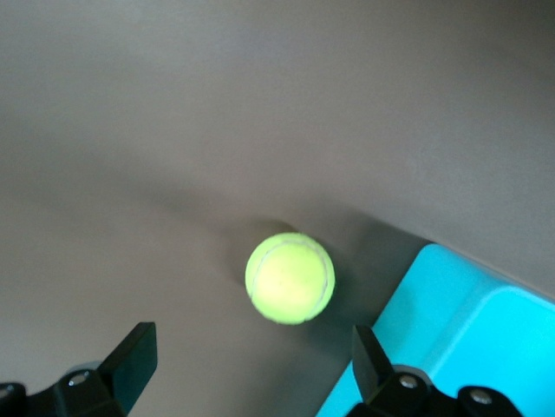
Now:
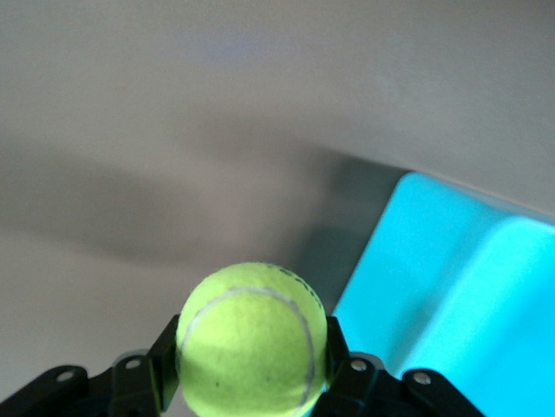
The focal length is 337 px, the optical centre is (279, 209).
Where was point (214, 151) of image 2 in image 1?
[267, 200]
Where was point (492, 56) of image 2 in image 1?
[511, 153]
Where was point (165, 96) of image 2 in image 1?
[238, 154]
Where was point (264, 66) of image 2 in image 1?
[316, 141]
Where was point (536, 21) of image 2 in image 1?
[550, 131]
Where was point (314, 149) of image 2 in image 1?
[348, 210]
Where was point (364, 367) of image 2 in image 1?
on the gripper
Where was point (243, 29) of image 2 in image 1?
[304, 113]
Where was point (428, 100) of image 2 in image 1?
[451, 183]
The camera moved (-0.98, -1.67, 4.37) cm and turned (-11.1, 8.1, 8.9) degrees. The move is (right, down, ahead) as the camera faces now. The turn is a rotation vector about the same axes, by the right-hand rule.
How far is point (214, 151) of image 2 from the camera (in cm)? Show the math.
Same point in image 1: (267, 200)
Lens distortion: small
Corrected for the turn = (267, 200) rotated by (11.1, -8.1, -8.9) degrees = (211, 139)
Disparity in y = 139 − 151 = -12 px
Pixels from centre = 139 − 209 = -70 px
Depth = (focal length × move down − pixels from centre × move ahead) ÷ disparity = (337 × (-1.67) − (-70) × 4.37) ÷ (-12) = (-562.79 − (-305.9)) ÷ (-12) = -256.89 ÷ (-12) = 21.4 cm
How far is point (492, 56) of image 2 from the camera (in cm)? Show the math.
Same point in image 1: (511, 153)
Lens distortion: small
Corrected for the turn = (511, 153) rotated by (11.1, -8.1, -8.9) degrees = (442, 59)
Disparity in x = 442 − 492 = -50 px
Pixels from centre = 442 − 279 = 163 px
Depth = (focal length × move right − pixels from centre × move ahead) ÷ disparity = (337 × (-0.98) − 163 × 4.37) ÷ (-50) = (-330.26 − 712.31) ÷ (-50) = -1042.57 ÷ (-50) = 20.9 cm
